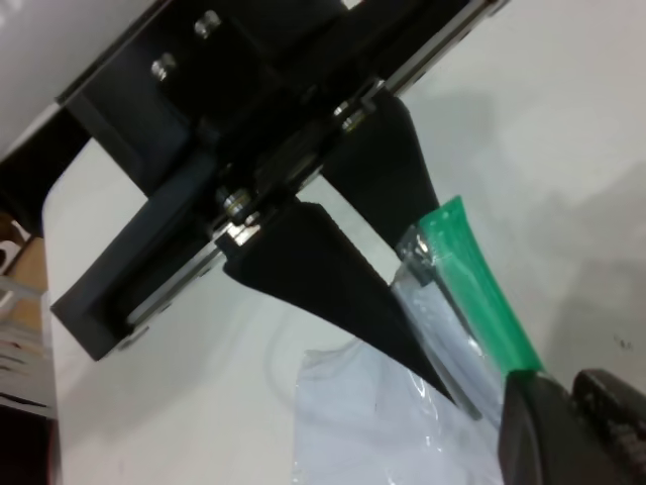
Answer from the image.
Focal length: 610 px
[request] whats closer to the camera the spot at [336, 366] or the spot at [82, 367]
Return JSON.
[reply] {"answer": "spot at [336, 366]"}
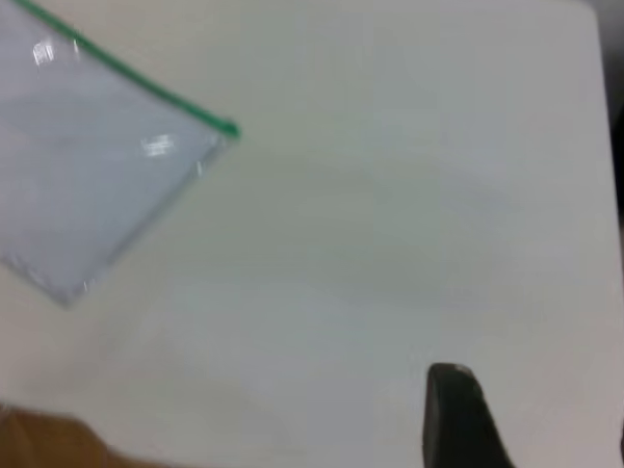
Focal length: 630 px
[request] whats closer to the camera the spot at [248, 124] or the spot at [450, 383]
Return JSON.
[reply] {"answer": "spot at [450, 383]"}
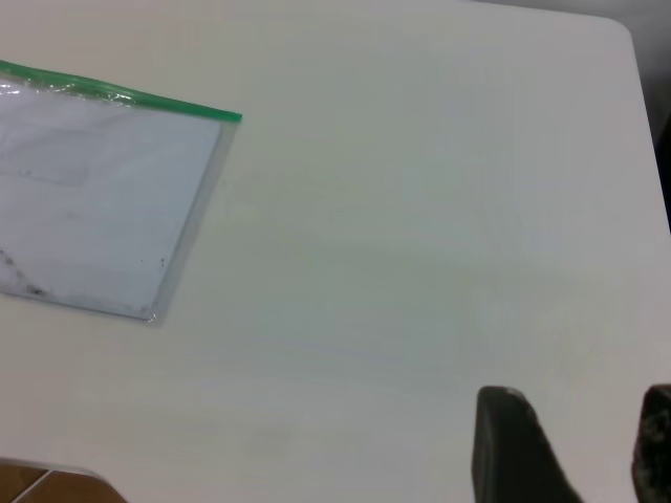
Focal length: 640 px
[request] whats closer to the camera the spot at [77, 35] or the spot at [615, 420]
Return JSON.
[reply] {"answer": "spot at [615, 420]"}
